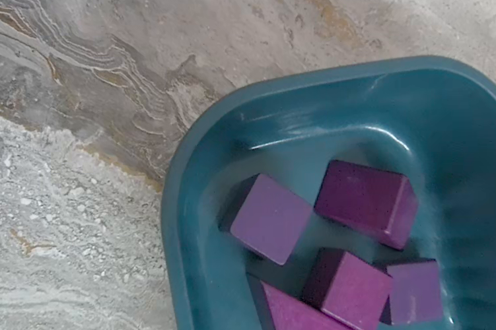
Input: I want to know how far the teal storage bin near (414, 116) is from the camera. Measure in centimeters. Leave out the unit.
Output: 23
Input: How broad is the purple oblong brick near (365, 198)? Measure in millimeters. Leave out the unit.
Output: 31
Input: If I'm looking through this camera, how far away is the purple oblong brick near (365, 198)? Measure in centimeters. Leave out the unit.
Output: 23
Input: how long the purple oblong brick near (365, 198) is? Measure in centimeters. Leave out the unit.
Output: 5
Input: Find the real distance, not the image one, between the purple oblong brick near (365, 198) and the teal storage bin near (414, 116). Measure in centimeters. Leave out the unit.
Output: 5
